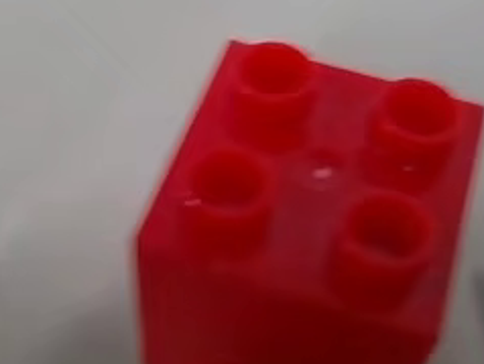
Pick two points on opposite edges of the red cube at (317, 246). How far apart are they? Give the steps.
Real size ≈ 3.0 cm
Opposite edges: (157, 195), (445, 288)
Size in the image = √((445 − 157)² + (288 − 195)²) = 303 px
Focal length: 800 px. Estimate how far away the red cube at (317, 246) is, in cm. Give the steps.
Depth = focal length × real size / size in the image = 800 × 3.0 / 303 = 7.9 cm
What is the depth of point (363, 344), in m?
0.080
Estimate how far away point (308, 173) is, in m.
0.086
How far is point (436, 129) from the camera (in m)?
0.089
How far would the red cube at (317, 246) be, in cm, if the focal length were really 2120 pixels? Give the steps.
Depth = focal length × real size / size in the image = 2120 × 3.0 / 303 = 21.0 cm
